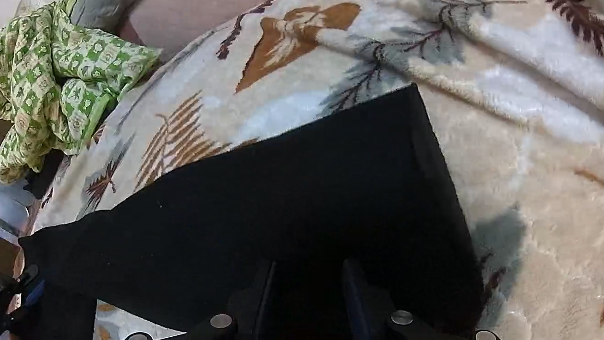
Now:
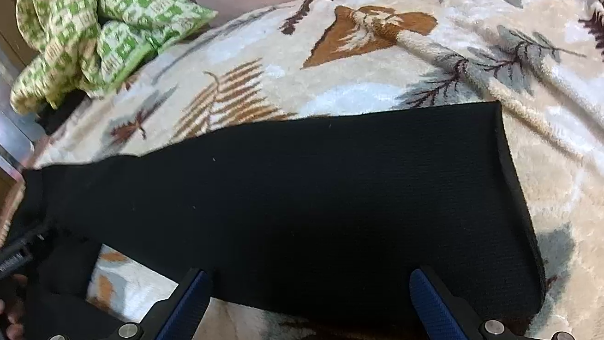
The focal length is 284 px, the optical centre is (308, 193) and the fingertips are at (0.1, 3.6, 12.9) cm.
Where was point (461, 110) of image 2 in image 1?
[374, 105]
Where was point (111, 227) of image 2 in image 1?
[99, 279]
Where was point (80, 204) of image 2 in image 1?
[71, 265]
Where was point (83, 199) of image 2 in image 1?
[72, 260]
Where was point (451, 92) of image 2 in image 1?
[374, 83]
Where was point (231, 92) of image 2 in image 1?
[178, 131]
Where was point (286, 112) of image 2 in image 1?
[222, 144]
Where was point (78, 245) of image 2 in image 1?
[80, 302]
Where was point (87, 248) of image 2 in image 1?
[88, 303]
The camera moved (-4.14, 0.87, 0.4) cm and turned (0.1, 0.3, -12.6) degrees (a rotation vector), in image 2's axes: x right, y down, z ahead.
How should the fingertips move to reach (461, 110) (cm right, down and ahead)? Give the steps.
Same point in image 1: (374, 105)
Lens distortion: too large to triangulate
Depth by eye ≈ 13.7 cm
Right of the camera ≈ 8.5 cm
Down from the camera ≈ -4.6 cm
Offset = (right, down, depth) − fingertips = (8.5, -4.6, 13.7) − (0.1, 3.6, 12.9) = (8.4, -8.2, 0.8) cm
Between the fingers? no
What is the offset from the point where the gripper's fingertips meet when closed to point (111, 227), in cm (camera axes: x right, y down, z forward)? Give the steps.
Same point in image 1: (99, 279)
Lens distortion: too large to triangulate
Depth by eye ≈ 18.4 cm
Right of the camera ≈ -15.5 cm
Down from the camera ≈ 2.7 cm
Offset = (right, down, depth) − fingertips = (-15.5, 2.7, 18.4) − (0.1, 3.6, 12.9) = (-15.6, -0.9, 5.5) cm
Between the fingers? no
